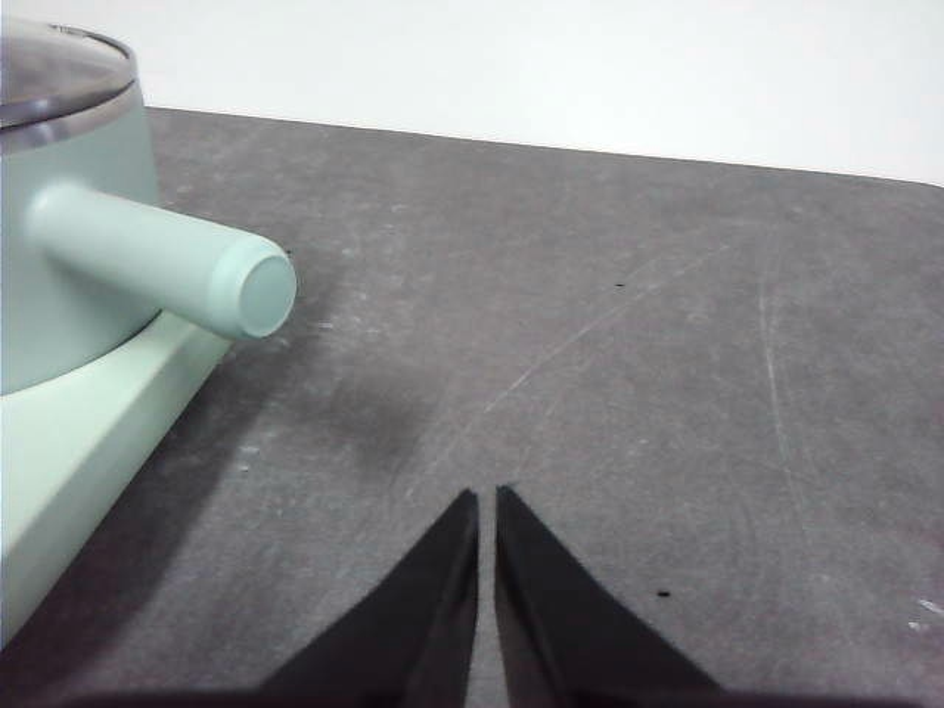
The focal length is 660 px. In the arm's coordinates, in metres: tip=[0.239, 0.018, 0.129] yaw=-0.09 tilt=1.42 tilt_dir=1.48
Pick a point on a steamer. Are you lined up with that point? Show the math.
Steamer: pixel (65, 251)
Spot straight below the gripper: below the picture
Error right in the picture ~ -0.132 m
Error up in the picture ~ 0.105 m
Picture right, in the arm's axes = (cos(yaw), sin(yaw)) = (cos(-0.09), sin(-0.09)) = (0.996, -0.090)
Picture up, in the arm's axes = (-sin(yaw), cos(yaw)) = (0.090, 0.996)
Move = error right * picture right + error up * picture up = -0.132 * (0.996, -0.090) + 0.105 * (0.090, 0.996) = (-0.122, 0.116) m
Goal = tip + move = (0.239, 0.018) + (-0.122, 0.116) = (0.117, 0.134) m
Distance to move = sqrt((-0.122)**2 + 0.116**2) = 0.168 m
Lined up (within 0.02 m)? 0.168 >= 0.02, so no
